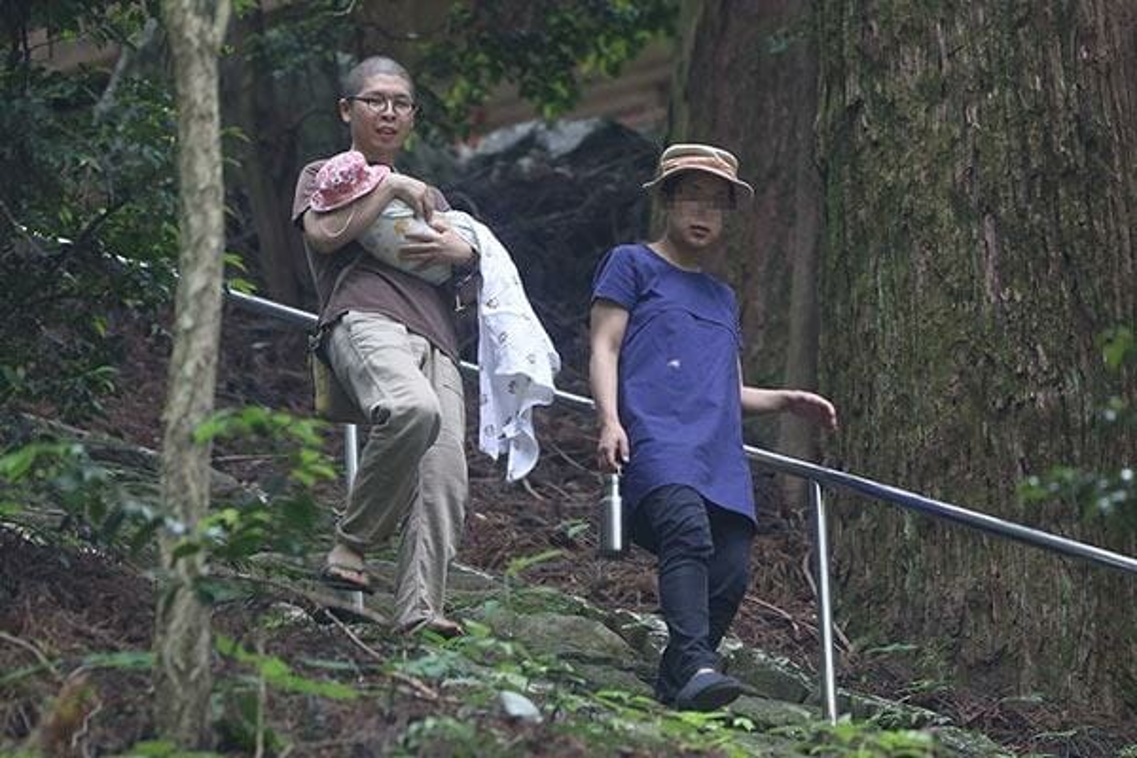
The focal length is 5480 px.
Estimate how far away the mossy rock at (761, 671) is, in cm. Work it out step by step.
Edges: (720, 652), (813, 686)
Real span ≈ 32.7 cm
Span in pixels = √((813 - 720)² + (686 - 652)²) = 99 px
Distance = focal length · real span / span in pixels = 5480 · 32.7 / 99 = 1810.1 cm
